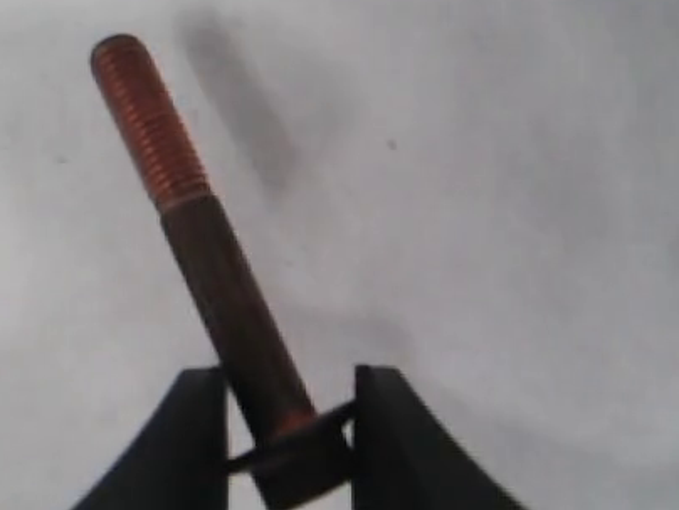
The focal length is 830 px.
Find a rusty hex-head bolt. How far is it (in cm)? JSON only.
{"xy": [310, 463], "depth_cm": 10.8}
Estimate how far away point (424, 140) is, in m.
0.139
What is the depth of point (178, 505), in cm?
8.1
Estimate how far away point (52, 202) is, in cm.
16.0
